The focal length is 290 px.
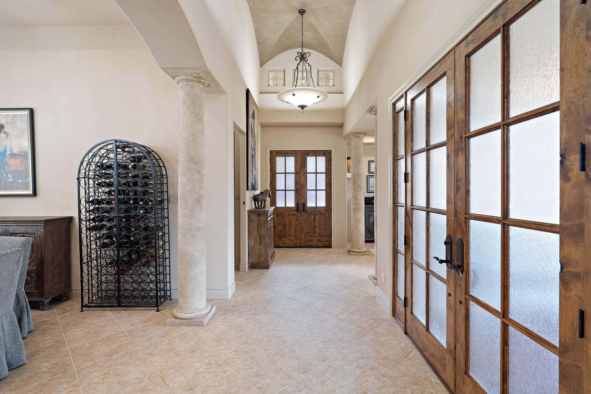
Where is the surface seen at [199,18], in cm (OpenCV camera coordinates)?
(-90, -167, 272)

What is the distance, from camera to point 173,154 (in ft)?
12.2

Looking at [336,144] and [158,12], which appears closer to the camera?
[158,12]

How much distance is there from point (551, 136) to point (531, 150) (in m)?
0.11

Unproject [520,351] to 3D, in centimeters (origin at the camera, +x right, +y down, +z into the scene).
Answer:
(106, 73, 136)

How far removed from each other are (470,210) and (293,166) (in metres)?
5.37

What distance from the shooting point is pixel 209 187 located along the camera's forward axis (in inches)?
143

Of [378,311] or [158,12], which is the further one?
[378,311]

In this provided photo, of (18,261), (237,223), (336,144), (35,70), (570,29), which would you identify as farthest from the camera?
(336,144)

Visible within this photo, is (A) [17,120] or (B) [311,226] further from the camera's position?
(B) [311,226]

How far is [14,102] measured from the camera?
374cm

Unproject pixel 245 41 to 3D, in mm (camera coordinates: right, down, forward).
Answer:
(-853, -2632, 4891)

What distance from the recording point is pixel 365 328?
2879 millimetres

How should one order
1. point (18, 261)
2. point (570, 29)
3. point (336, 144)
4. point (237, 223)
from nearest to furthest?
point (570, 29) → point (18, 261) → point (237, 223) → point (336, 144)

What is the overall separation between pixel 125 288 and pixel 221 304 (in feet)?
4.20

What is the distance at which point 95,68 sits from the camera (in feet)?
12.2

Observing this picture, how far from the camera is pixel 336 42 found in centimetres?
613

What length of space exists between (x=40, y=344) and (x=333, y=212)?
543 cm

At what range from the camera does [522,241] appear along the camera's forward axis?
136 cm

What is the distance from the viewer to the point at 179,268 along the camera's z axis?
3.03 meters

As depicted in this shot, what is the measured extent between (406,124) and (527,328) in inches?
75.9

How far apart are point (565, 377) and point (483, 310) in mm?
522

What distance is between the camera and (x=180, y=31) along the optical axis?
252 cm
